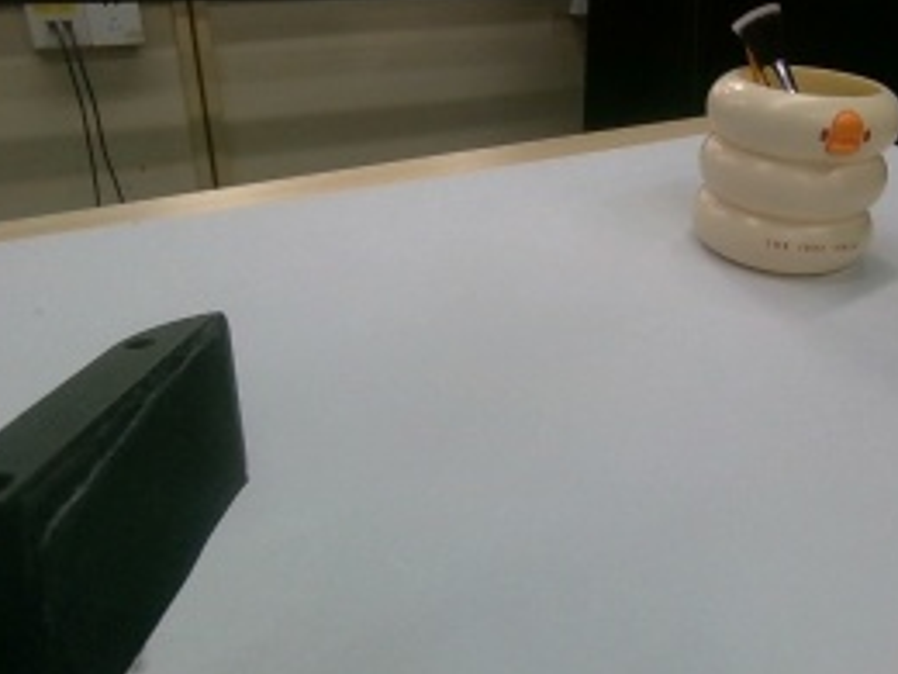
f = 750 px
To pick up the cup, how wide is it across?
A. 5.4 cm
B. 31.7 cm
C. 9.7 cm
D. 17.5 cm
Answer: C. 9.7 cm
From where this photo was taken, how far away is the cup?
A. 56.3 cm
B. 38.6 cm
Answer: B. 38.6 cm
